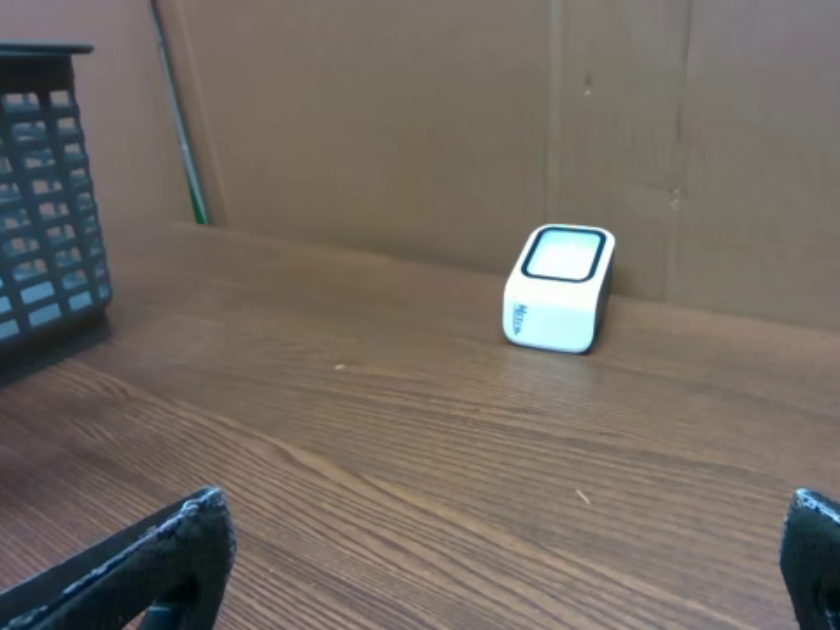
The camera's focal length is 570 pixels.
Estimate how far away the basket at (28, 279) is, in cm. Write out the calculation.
Physical span ≈ 25.6 cm
Opposite edges: (30, 44), (30, 340)
Apparent span = 340 − 44 = 296 px
Distance from the camera = focal length × physical span / apparent span = 570 × 25.6 / 296 = 49.3 cm
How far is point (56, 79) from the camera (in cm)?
49.1
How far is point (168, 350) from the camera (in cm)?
56.7
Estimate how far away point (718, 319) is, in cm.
60.6
